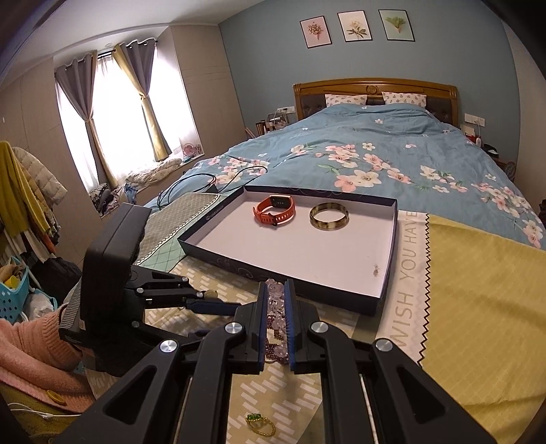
- What's the depth to the surface at (407, 101)?
a: 2.5 m
b: 1.3 m
- b: 1.3 m
- What's the depth to the surface at (273, 62)?
a: 1.9 m
b: 8.2 m
c: 4.0 m
d: 0.9 m
- a: 1.9 m
- What's the depth to the surface at (297, 108)?
a: 1.2 m
b: 3.7 m
c: 2.1 m
d: 0.7 m
- c: 2.1 m
- What's the depth to the surface at (201, 126)?
a: 2.2 m
b: 1.2 m
- a: 2.2 m
- What's the depth to the surface at (252, 99)?
a: 2.4 m
b: 1.2 m
- a: 2.4 m
- What's the depth to the surface at (145, 168)?
a: 2.0 m
b: 1.0 m
- a: 2.0 m
